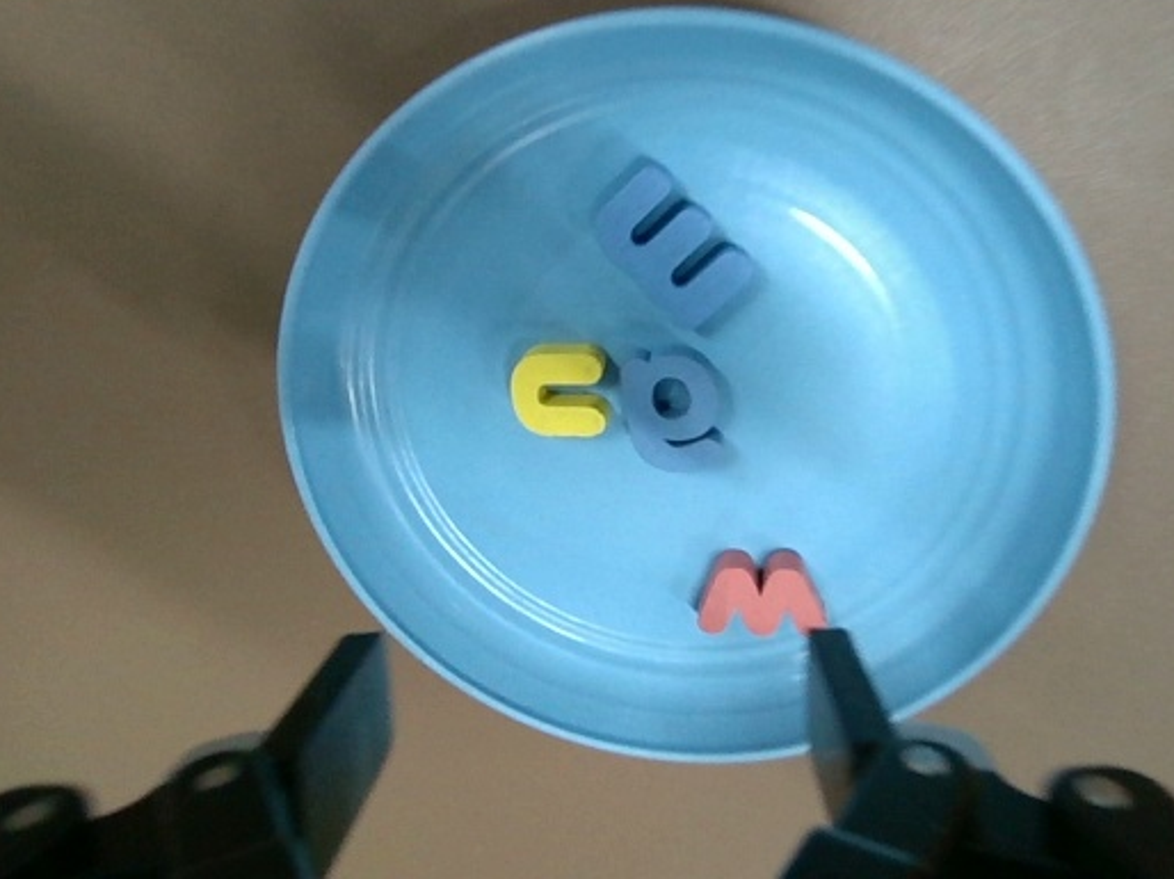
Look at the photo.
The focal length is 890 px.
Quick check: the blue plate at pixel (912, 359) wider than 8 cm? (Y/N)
Y
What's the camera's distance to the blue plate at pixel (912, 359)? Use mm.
roughly 218 mm
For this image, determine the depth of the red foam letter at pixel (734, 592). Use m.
roughly 0.243 m
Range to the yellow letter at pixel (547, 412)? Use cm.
roughly 22.7 cm
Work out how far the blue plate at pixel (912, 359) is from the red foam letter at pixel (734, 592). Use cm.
roughly 8.1 cm
